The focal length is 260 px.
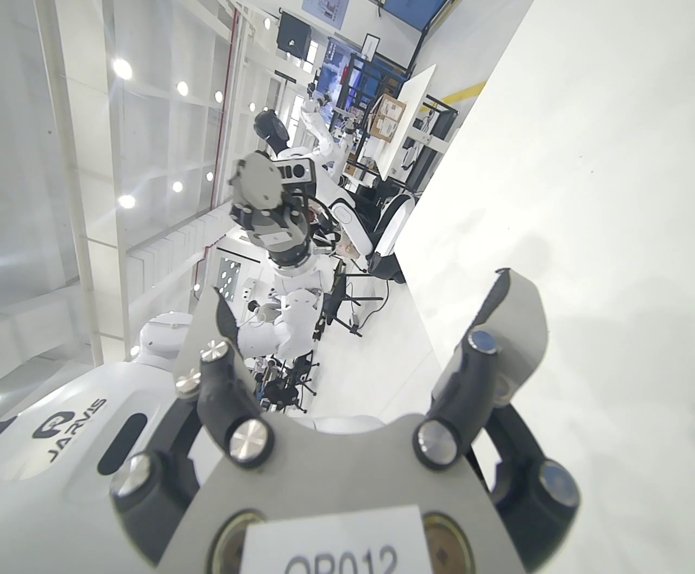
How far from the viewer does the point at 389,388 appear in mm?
2036

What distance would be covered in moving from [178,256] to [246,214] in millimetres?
5559

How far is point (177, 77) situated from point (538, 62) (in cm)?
531.8

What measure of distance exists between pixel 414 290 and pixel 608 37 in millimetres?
397

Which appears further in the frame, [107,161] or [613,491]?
[107,161]

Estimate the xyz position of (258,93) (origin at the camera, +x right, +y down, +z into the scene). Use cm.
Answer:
(-201.3, -385.7, 519.6)

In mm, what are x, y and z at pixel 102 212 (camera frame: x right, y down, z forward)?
(-3468, -850, 3319)

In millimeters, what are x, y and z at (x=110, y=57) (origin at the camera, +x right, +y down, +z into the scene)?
(-2685, -2378, 2634)

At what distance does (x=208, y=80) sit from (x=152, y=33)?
1048 millimetres

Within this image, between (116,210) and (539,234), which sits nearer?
(539,234)

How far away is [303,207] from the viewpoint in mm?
314

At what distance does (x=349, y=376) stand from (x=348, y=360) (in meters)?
0.279

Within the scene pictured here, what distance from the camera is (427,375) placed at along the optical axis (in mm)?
1621

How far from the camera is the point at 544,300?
23.8 centimetres

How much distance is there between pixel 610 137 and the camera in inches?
9.08

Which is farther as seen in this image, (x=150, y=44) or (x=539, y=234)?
(x=150, y=44)

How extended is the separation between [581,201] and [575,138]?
83 mm

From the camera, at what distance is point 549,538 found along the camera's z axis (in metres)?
0.055

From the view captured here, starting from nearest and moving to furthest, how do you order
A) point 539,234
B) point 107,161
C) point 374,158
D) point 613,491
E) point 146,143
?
point 613,491 < point 539,234 < point 374,158 < point 107,161 < point 146,143

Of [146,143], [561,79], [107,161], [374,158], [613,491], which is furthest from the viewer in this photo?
[146,143]

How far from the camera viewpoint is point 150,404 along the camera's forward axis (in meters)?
0.353

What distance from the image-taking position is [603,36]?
0.272 m

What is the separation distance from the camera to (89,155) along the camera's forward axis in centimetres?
300.4
